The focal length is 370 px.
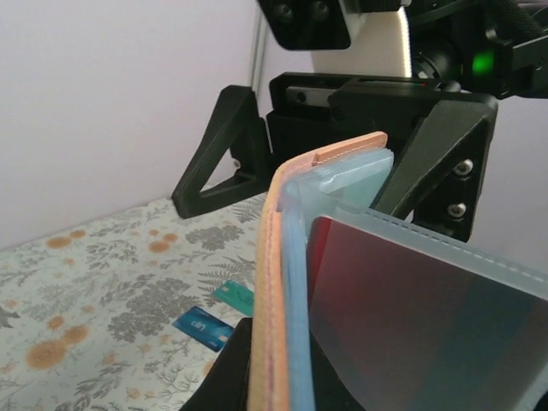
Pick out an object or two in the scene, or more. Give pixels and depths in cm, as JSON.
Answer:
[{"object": "teal green card", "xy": [234, 294], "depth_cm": 62.3}, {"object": "blue card", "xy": [201, 328], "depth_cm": 54.4}]

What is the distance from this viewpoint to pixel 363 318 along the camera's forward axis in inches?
3.77

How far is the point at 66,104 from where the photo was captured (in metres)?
0.630

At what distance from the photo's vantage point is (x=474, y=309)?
3.26 inches

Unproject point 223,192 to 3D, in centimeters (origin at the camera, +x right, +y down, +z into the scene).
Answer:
(-2.7, -0.7, 20.0)

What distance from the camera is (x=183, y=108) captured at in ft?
2.787

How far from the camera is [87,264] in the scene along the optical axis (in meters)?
0.631

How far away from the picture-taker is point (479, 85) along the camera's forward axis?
0.245 metres

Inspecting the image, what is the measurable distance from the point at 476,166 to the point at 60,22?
0.664 meters

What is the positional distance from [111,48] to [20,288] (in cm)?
43.6

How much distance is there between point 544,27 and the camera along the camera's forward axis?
0.224 meters

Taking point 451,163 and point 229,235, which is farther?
point 229,235

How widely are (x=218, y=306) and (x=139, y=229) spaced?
0.270m

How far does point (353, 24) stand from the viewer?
6.25 inches

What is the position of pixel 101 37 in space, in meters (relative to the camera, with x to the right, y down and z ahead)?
(-0.303, -0.295, 0.638)

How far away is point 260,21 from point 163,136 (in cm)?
39.3

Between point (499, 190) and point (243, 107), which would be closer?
point (243, 107)
